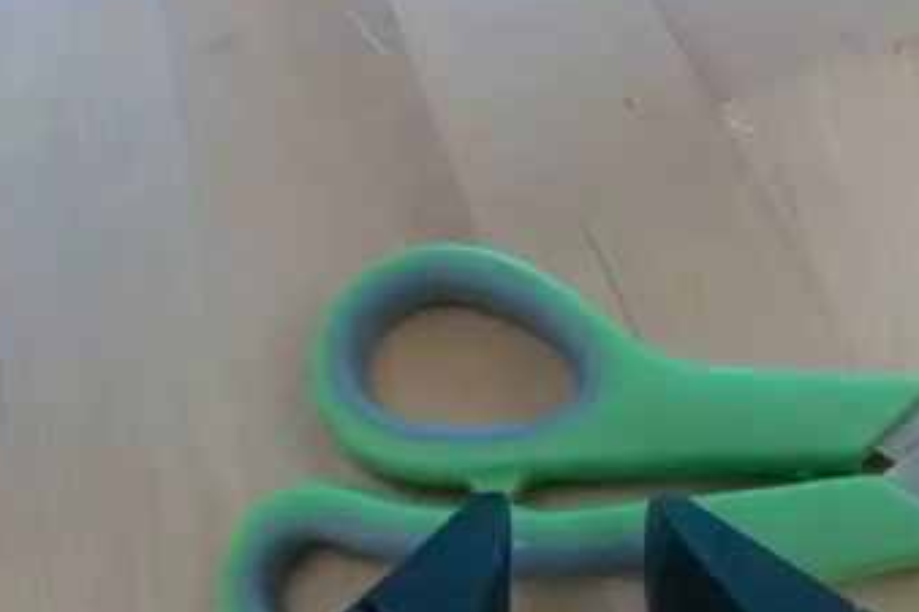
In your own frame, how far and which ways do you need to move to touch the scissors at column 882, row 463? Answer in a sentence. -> Along the gripper's own axes, the scissors at column 882, row 463 is offset from the fingertips by 4.2 cm to the right, 0.4 cm up and 1.2 cm forward.
